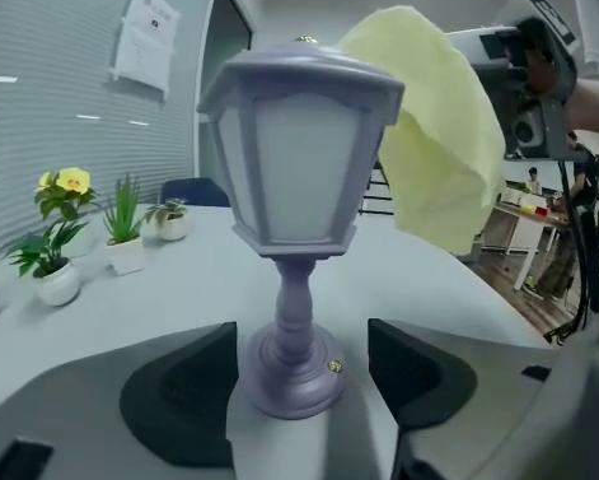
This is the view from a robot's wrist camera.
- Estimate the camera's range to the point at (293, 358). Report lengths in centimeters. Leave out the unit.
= 10.7
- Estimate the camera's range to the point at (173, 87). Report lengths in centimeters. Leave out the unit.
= 71.7
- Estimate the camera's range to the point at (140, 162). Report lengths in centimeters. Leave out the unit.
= 66.1
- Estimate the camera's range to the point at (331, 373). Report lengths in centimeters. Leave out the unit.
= 11.0
